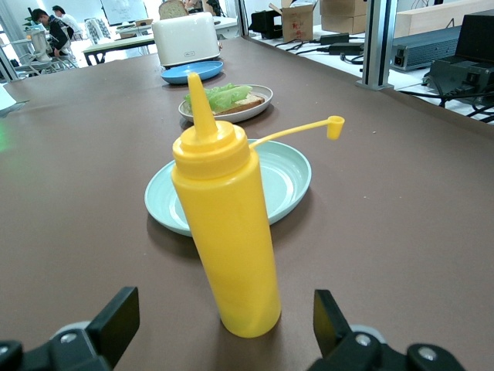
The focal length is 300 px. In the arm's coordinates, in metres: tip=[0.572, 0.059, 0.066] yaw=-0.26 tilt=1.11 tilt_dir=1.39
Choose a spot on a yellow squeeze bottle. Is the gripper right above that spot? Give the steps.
Yellow squeeze bottle: pixel (217, 181)
Going straight down, the gripper lands at: (248, 361)
Error right in the picture ≈ 0.005 m (as if seen from straight overhead; perspective puts the point's pixel left of the landing spot)
Error up in the picture ≈ 0.015 m
Picture right, in the arm's axes = (cos(yaw), sin(yaw)) = (cos(-0.26), sin(-0.26)) = (0.966, -0.257)
Picture up, in the arm's axes = (-sin(yaw), cos(yaw)) = (0.257, 0.966)
Move = error right × picture right + error up × picture up = 0.005 × (0.966, -0.257) + 0.015 × (0.257, 0.966) = (0.009, 0.013) m
Target = tip + move = (0.572, 0.059) + (0.009, 0.013) = (0.581, 0.072) m
Length of the move = √(0.009² + 0.013²) = 0.016 m
Lined up (within 0.02 m)? 0.016 < 0.02, so yes
